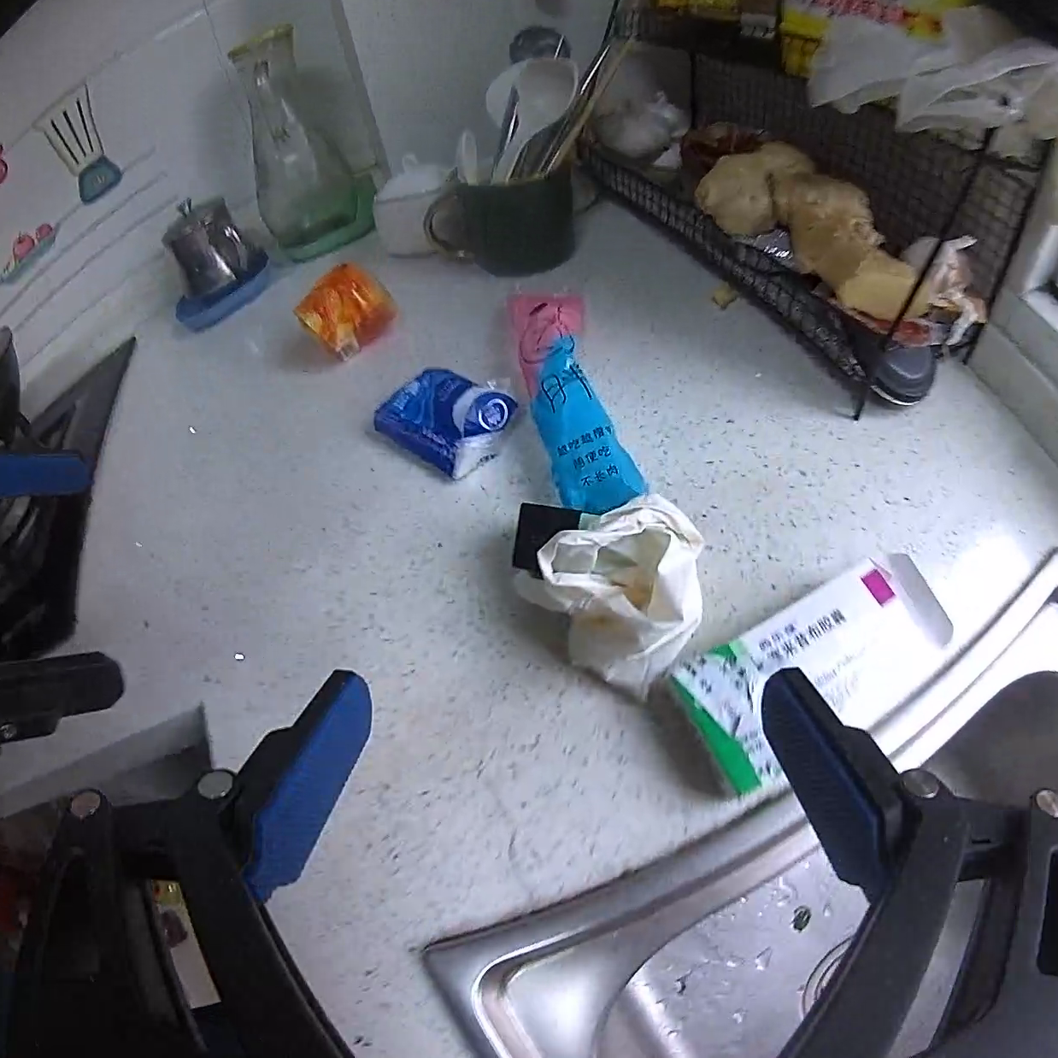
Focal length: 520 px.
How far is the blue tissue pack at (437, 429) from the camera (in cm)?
28.5
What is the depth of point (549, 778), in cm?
20.1
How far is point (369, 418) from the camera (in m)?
0.313
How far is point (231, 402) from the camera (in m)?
0.344
